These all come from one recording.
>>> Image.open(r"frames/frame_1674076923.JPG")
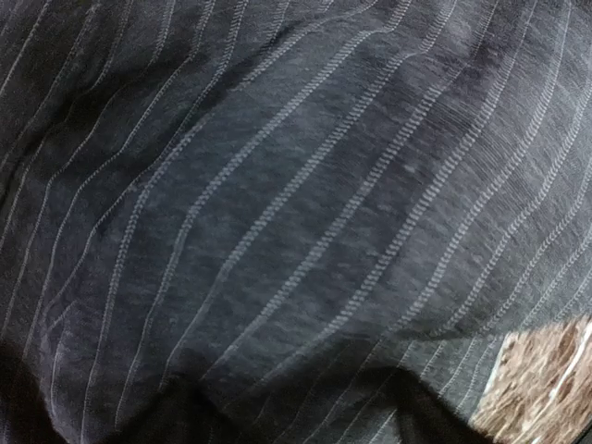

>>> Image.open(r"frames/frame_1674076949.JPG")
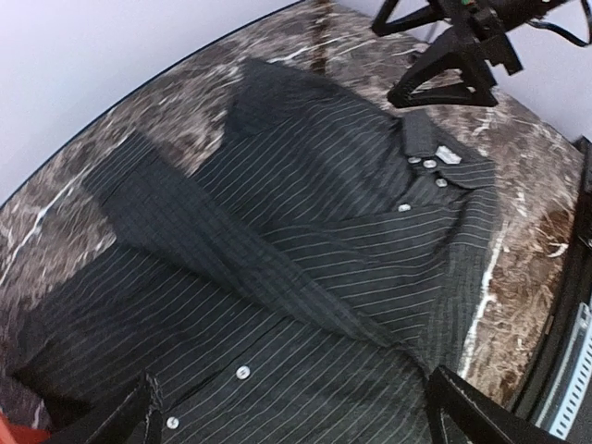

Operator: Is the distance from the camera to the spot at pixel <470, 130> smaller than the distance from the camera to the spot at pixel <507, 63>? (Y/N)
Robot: N
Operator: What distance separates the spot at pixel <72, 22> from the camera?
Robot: Estimated at 31.9 cm.
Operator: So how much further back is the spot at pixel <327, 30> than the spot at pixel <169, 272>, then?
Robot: It's 22.5 cm farther away.
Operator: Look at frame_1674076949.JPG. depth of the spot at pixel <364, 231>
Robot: Roughly 34.6 cm from the viewpoint.
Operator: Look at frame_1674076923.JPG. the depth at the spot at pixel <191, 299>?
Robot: 8.9 cm or so.
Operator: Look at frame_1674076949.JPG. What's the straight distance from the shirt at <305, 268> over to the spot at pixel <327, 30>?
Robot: I get 49.5 cm.
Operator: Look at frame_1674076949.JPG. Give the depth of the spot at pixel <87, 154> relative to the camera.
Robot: The spot at pixel <87, 154> sits about 40.6 cm away.
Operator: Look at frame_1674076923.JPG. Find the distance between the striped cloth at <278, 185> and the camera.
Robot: The striped cloth at <278, 185> sits about 8.9 cm away.
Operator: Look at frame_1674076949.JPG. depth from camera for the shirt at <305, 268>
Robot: It's 32.3 cm away.
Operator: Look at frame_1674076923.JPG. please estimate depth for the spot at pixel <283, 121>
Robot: 8.8 cm, roughly.
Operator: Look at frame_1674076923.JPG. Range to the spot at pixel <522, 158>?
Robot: That's 8.8 cm.
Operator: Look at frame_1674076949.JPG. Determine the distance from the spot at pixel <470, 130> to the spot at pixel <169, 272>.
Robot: They're about 48.4 cm apart.
